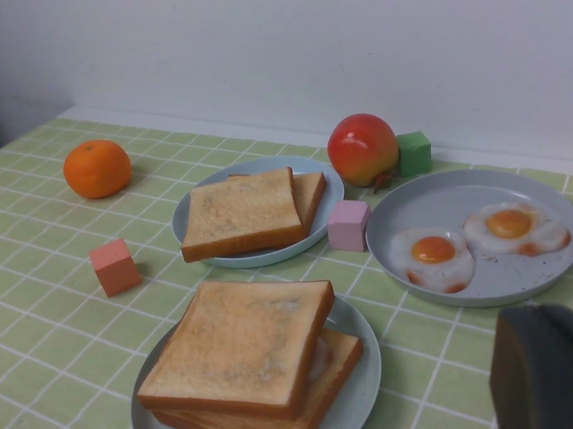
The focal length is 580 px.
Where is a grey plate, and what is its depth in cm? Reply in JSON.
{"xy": [433, 201], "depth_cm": 58.8}
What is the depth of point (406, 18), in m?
0.609
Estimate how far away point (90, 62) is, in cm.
89.8
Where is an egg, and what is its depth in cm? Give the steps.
Pixel: (430, 255)
Edges: (389, 252), (473, 265)
Size in the image = sqrt((473 - 389)^2 + (265 - 252)^2) = 85 px
Real size ≈ 7.4 cm
Distance from the camera = focal length * real size / size in the image = 580 * 7.4 / 85 = 50.5 cm
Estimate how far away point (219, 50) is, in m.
0.758
